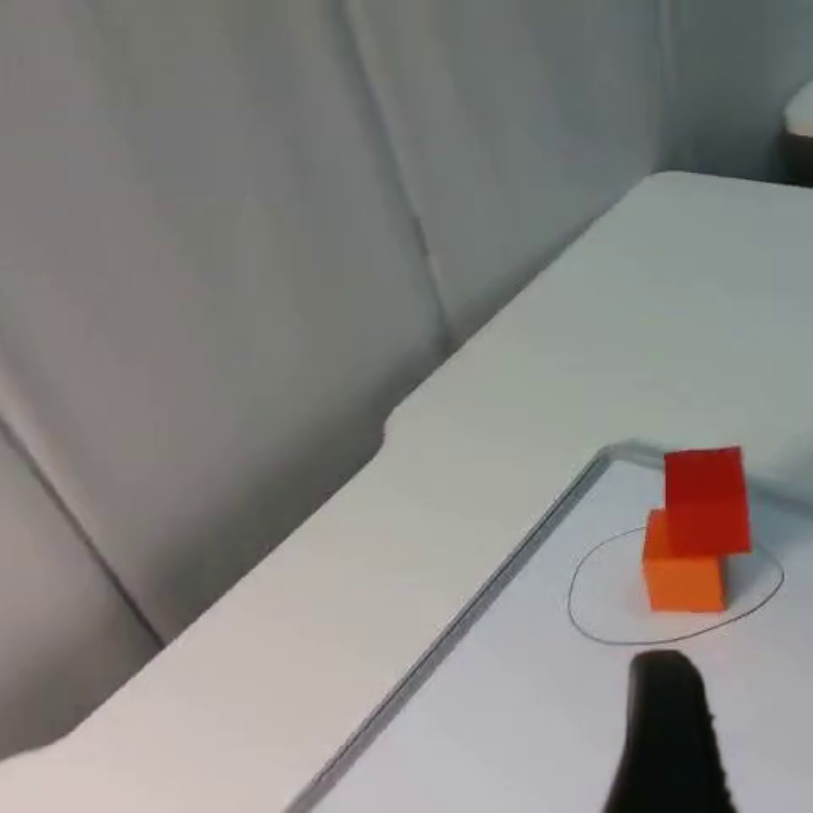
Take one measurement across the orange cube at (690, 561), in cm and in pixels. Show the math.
True size: about 5.1 cm
Edges: (642, 561), (724, 561)
Size in pixels = 724 - 642 = 82 px
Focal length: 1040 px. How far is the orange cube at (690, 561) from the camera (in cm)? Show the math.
Distance from the camera = focal length * true size / size in pixels = 1040 * 5.1 / 82 = 64.7 cm
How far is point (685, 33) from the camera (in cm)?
117.3
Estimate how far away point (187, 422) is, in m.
0.810
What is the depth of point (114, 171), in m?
0.701
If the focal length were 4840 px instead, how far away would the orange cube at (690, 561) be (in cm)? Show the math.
Distance from the camera = focal length * true size / size in pixels = 4840 * 5.1 / 82 = 301.0 cm
